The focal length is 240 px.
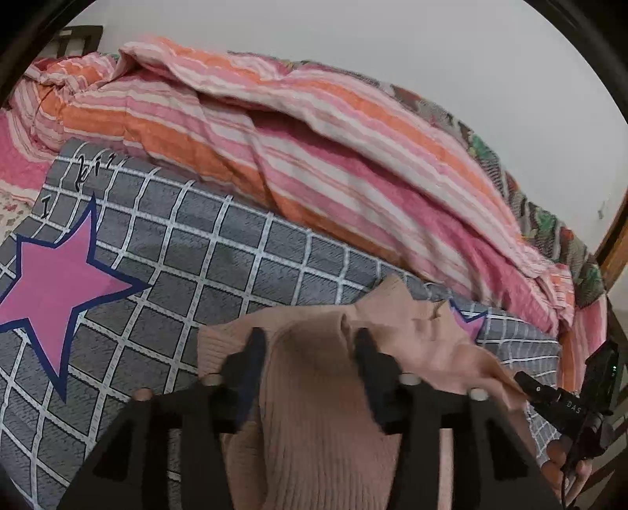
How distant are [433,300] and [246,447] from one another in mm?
263

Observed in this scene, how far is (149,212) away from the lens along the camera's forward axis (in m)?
0.177

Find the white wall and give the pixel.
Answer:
[392,35]

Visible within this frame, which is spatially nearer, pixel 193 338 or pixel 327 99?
pixel 193 338

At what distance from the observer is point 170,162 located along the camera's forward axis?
20.7 centimetres

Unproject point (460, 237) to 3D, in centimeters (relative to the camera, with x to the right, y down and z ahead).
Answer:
(18.7, -4.4, 25.6)

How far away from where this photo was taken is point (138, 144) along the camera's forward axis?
19.2 cm

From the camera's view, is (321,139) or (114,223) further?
(321,139)

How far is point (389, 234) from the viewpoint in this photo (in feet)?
0.833

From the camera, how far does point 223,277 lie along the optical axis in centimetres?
19.7

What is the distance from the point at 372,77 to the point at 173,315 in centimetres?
47.3

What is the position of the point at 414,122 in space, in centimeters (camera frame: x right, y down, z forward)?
(13.1, -19.1, 24.2)

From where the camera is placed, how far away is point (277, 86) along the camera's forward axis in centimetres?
19.3

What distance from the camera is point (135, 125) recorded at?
0.182 metres

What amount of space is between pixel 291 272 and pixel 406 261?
5.66 inches

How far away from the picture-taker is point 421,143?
0.230 metres

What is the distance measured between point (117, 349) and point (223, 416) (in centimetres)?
11.8
